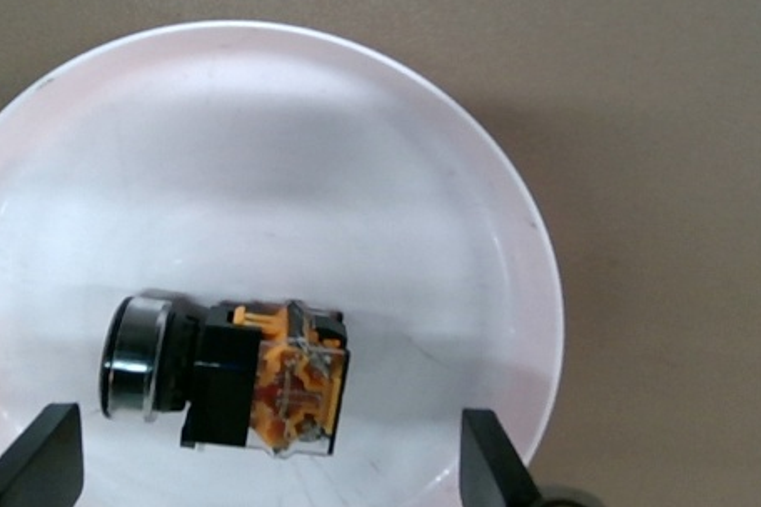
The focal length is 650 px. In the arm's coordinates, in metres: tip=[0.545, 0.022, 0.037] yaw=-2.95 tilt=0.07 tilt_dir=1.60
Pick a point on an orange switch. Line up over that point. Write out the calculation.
Orange switch: at (224, 376)
Where the gripper would land: (280, 398)
Error right in the picture ≈ -0.015 m
Error up in the picture ≈ 0.007 m
Picture right, in the arm's axes = (cos(yaw), sin(yaw)) = (cos(-2.95), sin(-2.95)) = (-0.982, -0.190)
Picture up, in the arm's axes = (-sin(yaw), cos(yaw)) = (0.190, -0.982)
Move = error right × picture right + error up × picture up = -0.015 × (-0.982, -0.190) + 0.007 × (0.190, -0.982) = (0.016, -0.004) m
Target = tip + move = (0.545, 0.022) + (0.016, -0.004) = (0.561, 0.018) m
Length of the move = √(0.016² + (-0.004)²) = 0.016 m
Already lined up (within 0.02 m)? 0.016 < 0.02, so yes
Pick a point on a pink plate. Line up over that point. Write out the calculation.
Pink plate: at (231, 119)
Where the gripper would land: (280, 398)
Error right in the picture ≈ -0.014 m
Error up in the picture ≈ 0.074 m
Picture right, in the arm's axes = (cos(yaw), sin(yaw)) = (cos(-2.95), sin(-2.95)) = (-0.982, -0.190)
Picture up, in the arm's axes = (-sin(yaw), cos(yaw)) = (0.190, -0.982)
Move = error right × picture right + error up × picture up = -0.014 × (-0.982, -0.190) + 0.074 × (0.190, -0.982) = (0.028, -0.070) m
Target = tip + move = (0.545, 0.022) + (0.028, -0.070) = (0.573, -0.048) m
Length of the move = √(0.028² + (-0.070)²) = 0.075 m
Already lined up (within 0.02 m)? 0.075 ≥ 0.02, so no
